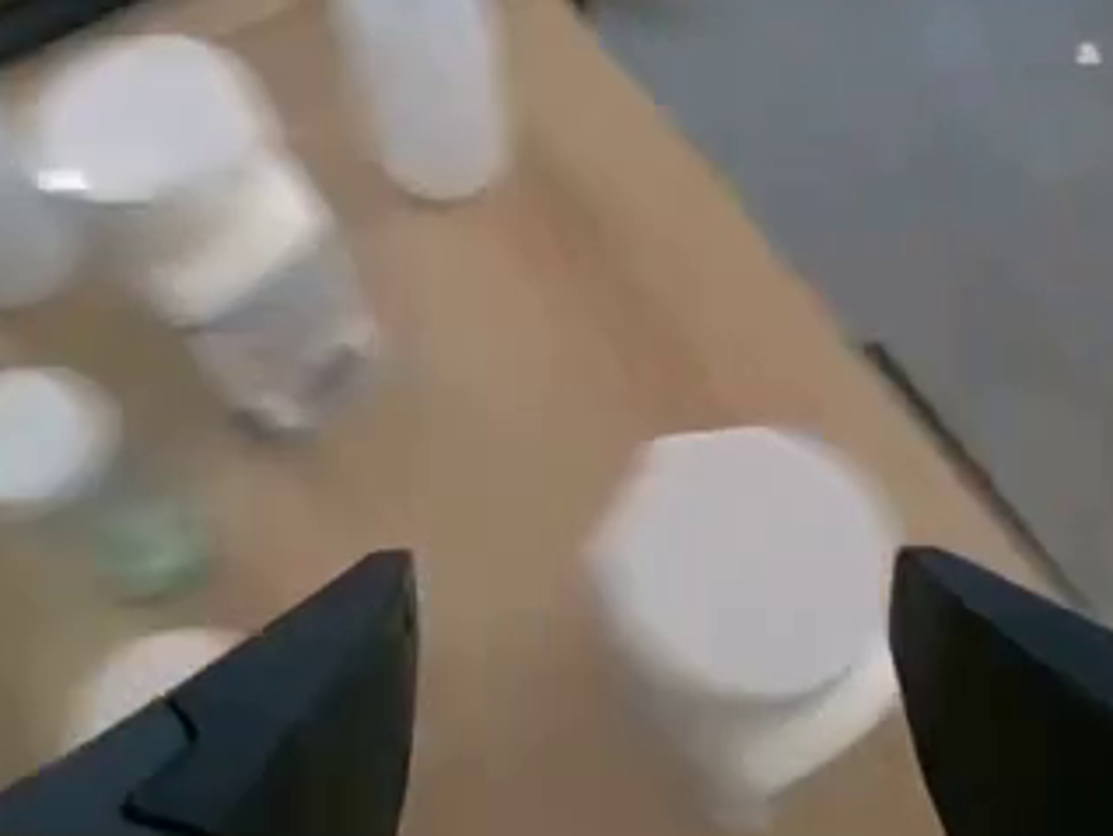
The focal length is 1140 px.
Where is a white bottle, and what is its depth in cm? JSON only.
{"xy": [743, 610], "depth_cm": 14.9}
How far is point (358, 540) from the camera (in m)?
0.248
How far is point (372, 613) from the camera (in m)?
0.088
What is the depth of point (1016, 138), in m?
1.508
